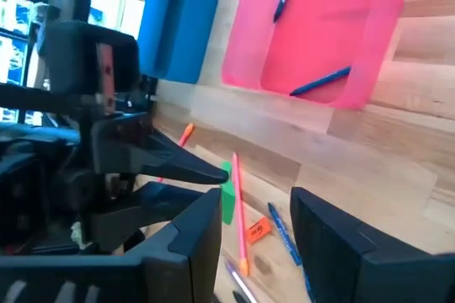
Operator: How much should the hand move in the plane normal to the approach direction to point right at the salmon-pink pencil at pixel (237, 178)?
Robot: Shift 0.4 cm left and 13.7 cm down.
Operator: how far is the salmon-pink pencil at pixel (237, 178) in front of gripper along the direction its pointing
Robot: Estimated 30.0 cm.
